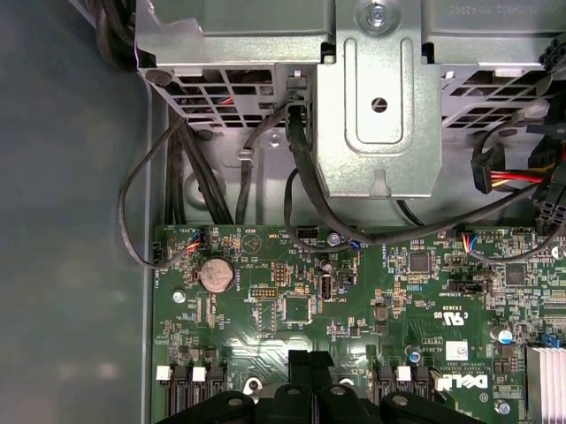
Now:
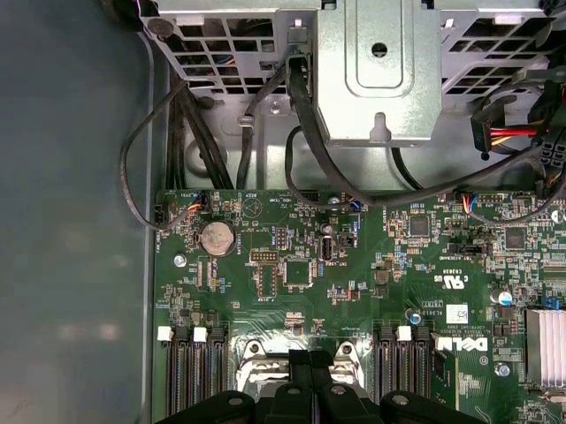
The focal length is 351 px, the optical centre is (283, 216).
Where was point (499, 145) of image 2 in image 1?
[499, 185]
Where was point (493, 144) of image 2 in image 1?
[493, 185]
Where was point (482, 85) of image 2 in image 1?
[482, 121]
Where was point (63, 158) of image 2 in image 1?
[60, 215]
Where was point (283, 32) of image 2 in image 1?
[282, 80]
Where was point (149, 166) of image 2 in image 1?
[147, 202]
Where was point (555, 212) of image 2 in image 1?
[556, 248]
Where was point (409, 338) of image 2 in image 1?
[408, 378]
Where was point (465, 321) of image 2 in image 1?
[465, 357]
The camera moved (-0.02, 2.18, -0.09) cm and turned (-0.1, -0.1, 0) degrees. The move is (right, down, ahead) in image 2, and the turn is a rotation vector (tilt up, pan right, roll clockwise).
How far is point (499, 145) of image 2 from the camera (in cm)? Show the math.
Match in image 1: (499, 185)
Lens distortion: small
With the camera's turn undone = (499, 185) rotated by (0.1, 0.1, 0) degrees = (500, 184)
Shift in y = 184 - 145 = 39 px
Pixels from centre = 184 - 216 = -32 px
Depth = (focal length × move down - pixels from centre × move ahead) / shift = (351 × 2.18 - (-32) × (-0.09)) / 39 = (765.18 - 2.88) / 39 = 762.3 / 39 = 19.5 cm
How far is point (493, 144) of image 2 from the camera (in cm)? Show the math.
Match in image 1: (493, 185)
Lens distortion: small
With the camera's turn undone = (493, 185) rotated by (0.1, 0.1, 0) degrees = (494, 184)
Shift in y = 184 - 144 = 40 px
Pixels from centre = 184 - 216 = -32 px
Depth = (focal length × move down - pixels from centre × move ahead) / shift = (351 × 2.18 - (-32) × (-0.09)) / 40 = (765.18 - 2.88) / 40 = 762.3 / 40 = 19.1 cm
